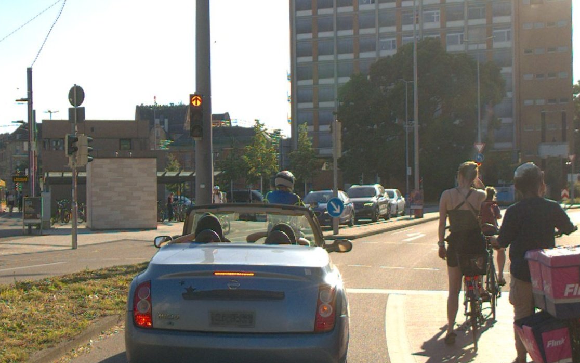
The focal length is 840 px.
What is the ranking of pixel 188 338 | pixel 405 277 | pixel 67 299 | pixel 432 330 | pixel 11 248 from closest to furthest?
pixel 188 338 < pixel 432 330 < pixel 67 299 < pixel 405 277 < pixel 11 248

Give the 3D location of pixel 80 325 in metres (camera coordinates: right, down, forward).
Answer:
(-2.20, 1.44, 8.66)

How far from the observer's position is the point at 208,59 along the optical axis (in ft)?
53.9

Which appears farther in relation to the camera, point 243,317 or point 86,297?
point 86,297

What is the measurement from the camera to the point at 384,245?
23166 mm

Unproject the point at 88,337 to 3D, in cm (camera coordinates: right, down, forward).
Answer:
(-202, 149, 828)

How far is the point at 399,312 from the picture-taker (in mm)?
10871

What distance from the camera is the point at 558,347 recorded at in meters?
6.25

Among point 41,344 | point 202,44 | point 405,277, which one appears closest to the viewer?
point 41,344

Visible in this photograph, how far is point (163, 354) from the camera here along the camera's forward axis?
5.68m

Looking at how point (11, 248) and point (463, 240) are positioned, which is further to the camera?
point (11, 248)

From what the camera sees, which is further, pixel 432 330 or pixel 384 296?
pixel 384 296

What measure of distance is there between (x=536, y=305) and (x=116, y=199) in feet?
91.4

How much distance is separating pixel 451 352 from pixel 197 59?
9567 millimetres

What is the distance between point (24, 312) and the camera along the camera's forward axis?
9.41m

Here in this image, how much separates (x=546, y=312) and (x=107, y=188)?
94.1 ft

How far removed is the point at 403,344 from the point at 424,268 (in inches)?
340

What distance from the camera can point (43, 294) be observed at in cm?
1062

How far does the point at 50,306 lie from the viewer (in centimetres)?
986

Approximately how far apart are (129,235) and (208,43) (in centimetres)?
1369

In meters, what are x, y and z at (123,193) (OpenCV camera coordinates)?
(-6.83, 0.48, 34.13)

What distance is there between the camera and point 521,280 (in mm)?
7330

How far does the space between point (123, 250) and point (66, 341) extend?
1545cm
